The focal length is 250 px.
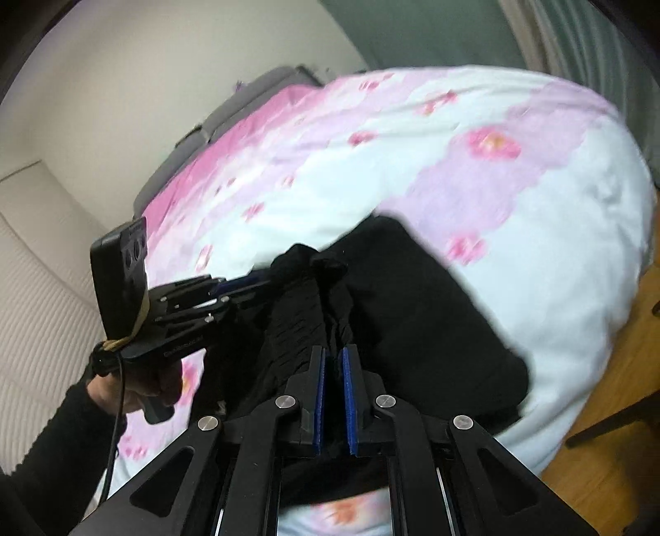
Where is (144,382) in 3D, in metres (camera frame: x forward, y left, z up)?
(0.168, 0.170, -0.089)

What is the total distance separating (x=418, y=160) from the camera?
0.31 meters

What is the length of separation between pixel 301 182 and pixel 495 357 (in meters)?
0.42

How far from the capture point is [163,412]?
0.659 feet

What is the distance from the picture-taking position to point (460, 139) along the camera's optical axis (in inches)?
11.28

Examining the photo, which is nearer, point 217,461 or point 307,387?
point 217,461

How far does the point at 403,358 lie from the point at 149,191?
7.464 feet

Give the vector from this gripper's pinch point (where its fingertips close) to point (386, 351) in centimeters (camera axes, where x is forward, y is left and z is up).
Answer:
(7.0, -4.1, -1.8)

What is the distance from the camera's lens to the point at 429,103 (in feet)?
1.25

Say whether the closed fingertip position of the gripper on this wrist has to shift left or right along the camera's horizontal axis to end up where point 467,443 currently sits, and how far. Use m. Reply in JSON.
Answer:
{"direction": "right", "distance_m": 0.037}

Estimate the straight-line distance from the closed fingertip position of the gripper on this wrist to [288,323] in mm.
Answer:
77

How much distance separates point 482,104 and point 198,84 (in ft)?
7.57

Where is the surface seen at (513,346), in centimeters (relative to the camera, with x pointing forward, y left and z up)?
(15.3, -13.5, -4.7)

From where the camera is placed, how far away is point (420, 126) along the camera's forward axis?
0.36 metres

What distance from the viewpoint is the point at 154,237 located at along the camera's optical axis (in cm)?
113.5

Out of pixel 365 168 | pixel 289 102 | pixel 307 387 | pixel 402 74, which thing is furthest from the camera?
pixel 289 102

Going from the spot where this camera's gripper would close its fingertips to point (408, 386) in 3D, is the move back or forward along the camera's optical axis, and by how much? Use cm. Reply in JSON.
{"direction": "forward", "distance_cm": 4.2}

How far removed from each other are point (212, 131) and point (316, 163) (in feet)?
5.73

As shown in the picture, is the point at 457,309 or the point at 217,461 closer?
the point at 217,461

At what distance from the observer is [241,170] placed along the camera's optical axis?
66.0cm

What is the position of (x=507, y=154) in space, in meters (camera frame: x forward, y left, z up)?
(0.240, -0.224, 0.167)

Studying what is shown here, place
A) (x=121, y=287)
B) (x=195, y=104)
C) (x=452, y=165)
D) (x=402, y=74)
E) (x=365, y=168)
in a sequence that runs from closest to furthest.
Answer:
(x=121, y=287), (x=452, y=165), (x=365, y=168), (x=402, y=74), (x=195, y=104)

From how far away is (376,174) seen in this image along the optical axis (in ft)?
1.12

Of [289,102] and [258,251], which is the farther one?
[289,102]

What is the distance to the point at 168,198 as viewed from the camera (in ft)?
4.31

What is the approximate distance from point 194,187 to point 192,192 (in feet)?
0.21

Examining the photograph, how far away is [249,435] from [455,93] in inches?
21.92
